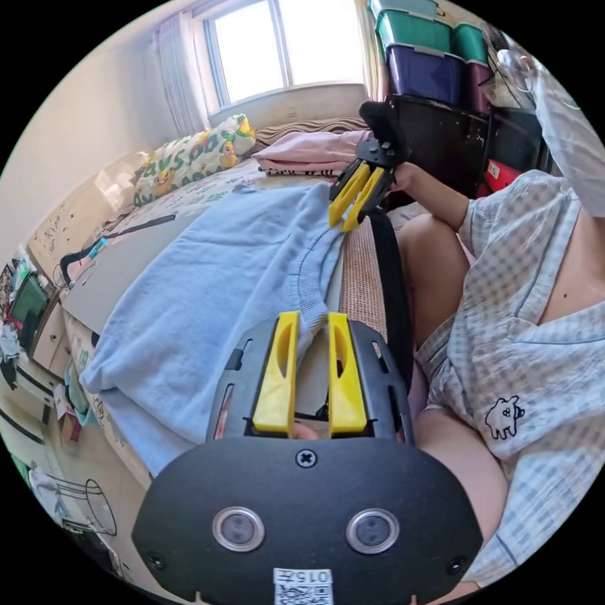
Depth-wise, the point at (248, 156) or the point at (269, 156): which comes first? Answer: the point at (269, 156)
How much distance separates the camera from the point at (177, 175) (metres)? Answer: roughly 1.21 m
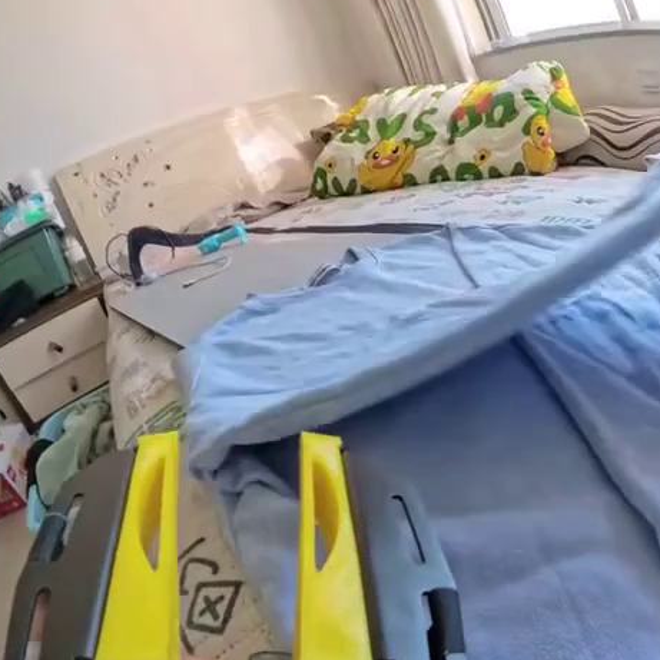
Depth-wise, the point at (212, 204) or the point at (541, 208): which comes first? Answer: the point at (541, 208)
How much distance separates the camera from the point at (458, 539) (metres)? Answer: roughly 0.17 m
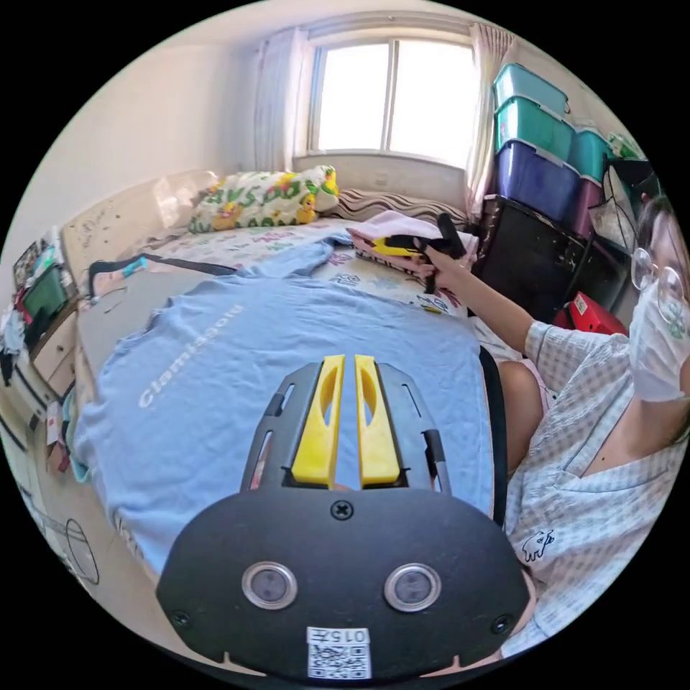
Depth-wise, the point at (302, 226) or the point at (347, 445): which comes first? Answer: the point at (347, 445)
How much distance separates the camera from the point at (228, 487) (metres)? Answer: roughly 0.19 m
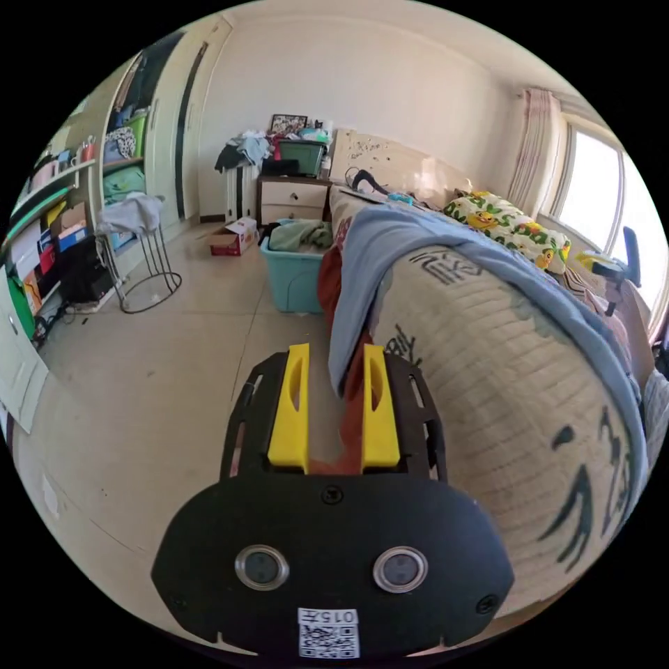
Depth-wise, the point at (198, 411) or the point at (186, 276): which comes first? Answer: the point at (198, 411)
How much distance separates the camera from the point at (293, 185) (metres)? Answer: roughly 1.36 m
